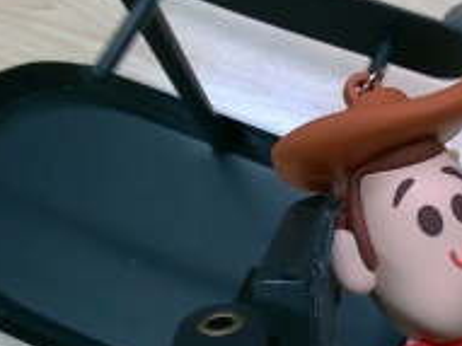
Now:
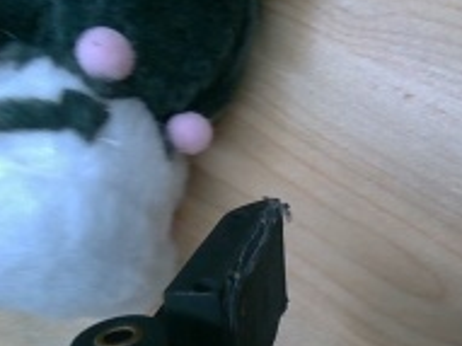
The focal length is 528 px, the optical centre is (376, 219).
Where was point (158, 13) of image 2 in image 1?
out of view
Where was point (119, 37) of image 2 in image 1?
out of view
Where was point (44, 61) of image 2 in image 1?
out of view
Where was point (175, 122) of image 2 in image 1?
out of view
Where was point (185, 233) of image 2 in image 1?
out of view
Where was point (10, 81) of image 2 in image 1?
out of view
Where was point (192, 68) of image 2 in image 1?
out of view
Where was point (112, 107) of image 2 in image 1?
out of view
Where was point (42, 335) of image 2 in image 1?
out of view
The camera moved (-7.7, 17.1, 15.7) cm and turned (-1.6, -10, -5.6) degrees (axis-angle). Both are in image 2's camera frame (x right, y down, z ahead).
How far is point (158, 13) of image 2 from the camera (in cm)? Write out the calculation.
Same point in image 1: out of view, so can't triangulate
Estimated depth ≈ 11.0 cm
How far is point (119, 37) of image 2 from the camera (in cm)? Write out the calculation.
Same point in image 1: out of view, so can't triangulate
Estimated depth ≈ 10.4 cm
